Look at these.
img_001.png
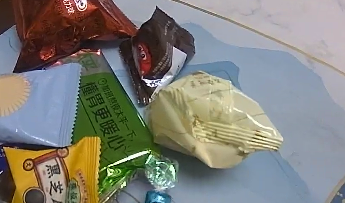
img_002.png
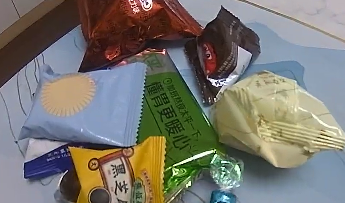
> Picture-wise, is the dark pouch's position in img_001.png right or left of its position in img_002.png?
Left.
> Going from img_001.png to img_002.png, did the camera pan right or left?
Left.
